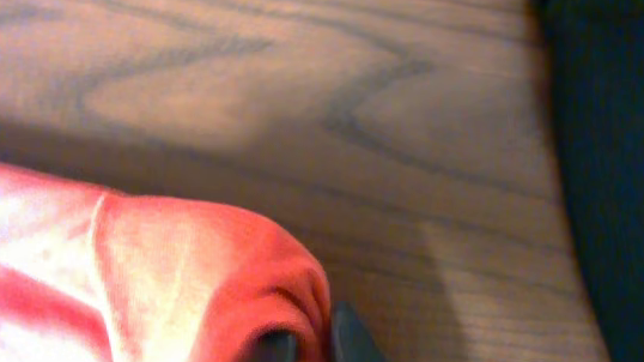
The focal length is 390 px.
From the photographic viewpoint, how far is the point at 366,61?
18.3 centimetres

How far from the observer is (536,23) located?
0.180 meters

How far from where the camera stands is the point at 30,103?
190mm

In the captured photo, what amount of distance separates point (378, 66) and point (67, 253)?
16.8cm

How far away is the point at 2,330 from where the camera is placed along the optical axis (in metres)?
0.175

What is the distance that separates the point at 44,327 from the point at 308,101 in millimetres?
160

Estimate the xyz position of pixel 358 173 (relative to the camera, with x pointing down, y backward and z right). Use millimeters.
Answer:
(-3, -175, 16)

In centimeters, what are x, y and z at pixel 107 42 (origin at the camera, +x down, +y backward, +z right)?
(-6.9, -19.2, -10.8)

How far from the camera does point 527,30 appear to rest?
180mm

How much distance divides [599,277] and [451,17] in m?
0.129

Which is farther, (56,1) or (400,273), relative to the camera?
(56,1)

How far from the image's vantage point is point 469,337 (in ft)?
0.533

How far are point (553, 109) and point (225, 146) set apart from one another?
0.148 m

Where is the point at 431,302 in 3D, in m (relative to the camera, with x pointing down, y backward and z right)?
(0.052, -0.165, 0.047)

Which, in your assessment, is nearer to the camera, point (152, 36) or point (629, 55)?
point (629, 55)

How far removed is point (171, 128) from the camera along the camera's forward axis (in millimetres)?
184

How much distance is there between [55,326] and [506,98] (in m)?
0.229

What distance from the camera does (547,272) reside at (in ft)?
0.539

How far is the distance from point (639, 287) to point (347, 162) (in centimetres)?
12.6

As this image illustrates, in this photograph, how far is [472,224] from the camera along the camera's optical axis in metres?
0.169
